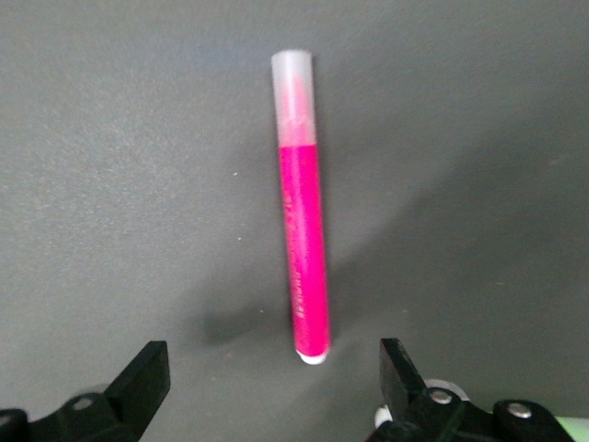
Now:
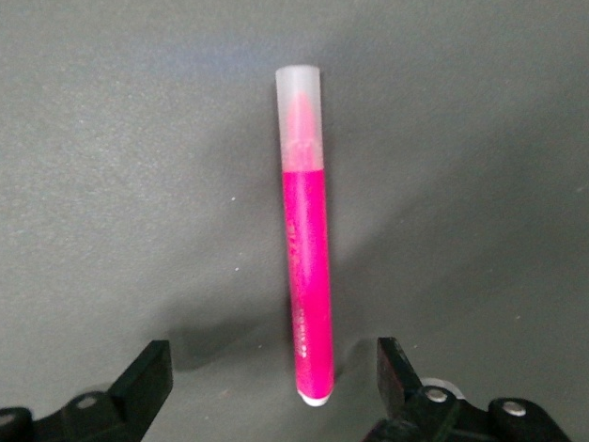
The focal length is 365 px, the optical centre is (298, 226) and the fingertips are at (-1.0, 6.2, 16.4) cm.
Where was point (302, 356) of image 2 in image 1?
[300, 317]
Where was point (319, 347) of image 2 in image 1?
[315, 308]
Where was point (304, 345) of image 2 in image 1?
[301, 307]
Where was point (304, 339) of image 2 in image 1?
[301, 301]
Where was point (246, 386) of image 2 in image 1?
[250, 350]
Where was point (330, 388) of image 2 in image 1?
[326, 348]
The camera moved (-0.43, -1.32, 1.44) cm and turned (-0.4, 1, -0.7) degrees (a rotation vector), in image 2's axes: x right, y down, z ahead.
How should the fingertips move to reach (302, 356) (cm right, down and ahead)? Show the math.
In image 1: (300, 317)
Lens distortion: small
With the camera's turn undone = (300, 317) rotated by (0.4, -1, 0.7) degrees = (293, 314)
Parallax in y = 314 − 356 = -42 px
Pixels from centre = 314 − 226 = 88 px
Depth = (focal length × move down − pixels from centre × move ahead) / parallax = (365 × (-1.32) − 88 × 1.44) / (-42) = (-481.8 − 126.72) / (-42) = -608.52 / (-42) = 14.5 cm
Right of the camera = (x − centre x) × depth / focal length = (302 − 298) × 14.5 / 365 = 0.2 cm
Down from the camera = (y − centre y) × depth / focal length = (356 − 226) × 14.5 / 365 = 5.2 cm
From the fingertips = (right, down, depth) − fingertips = (0.2, 5.2, 14.5) − (-1.0, 6.2, 16.4) = (1.2, -1.0, -1.9) cm
Would the fingertips close on that exact spot? maybe
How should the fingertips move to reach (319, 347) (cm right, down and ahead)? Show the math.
In image 1: (315, 308)
Lens distortion: small
With the camera's turn undone = (315, 308) rotated by (0.4, -1, 0.7) degrees = (308, 305)
Parallax in y = 305 − 347 = -42 px
Pixels from centre = 305 − 226 = 79 px
Depth = (focal length × move down − pixels from centre × move ahead) / parallax = (365 × (-1.32) − 79 × 1.44) / (-42) = (-481.8 − 113.76) / (-42) = -595.56 / (-42) = 14.2 cm
Right of the camera = (x − centre x) × depth / focal length = (319 − 298) × 14.2 / 365 = 0.8 cm
Down from the camera = (y − centre y) × depth / focal length = (347 − 226) × 14.2 / 365 = 4.7 cm
From the fingertips = (right, down, depth) − fingertips = (0.8, 4.7, 14.2) − (-1.0, 6.2, 16.4) = (1.8, -1.5, -2.2) cm
Would the fingertips close on that exact spot? maybe
